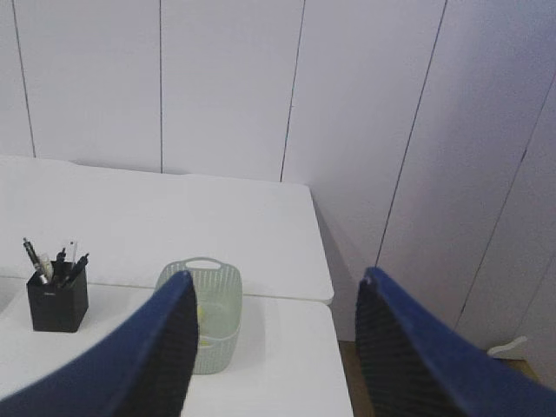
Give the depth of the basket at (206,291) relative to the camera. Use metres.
0.869
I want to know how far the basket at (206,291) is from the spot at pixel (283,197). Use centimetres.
53.0
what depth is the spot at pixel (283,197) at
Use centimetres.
133.8
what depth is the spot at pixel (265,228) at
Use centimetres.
116.3
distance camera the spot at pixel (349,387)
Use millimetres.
1646
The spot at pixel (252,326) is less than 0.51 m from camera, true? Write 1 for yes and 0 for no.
0
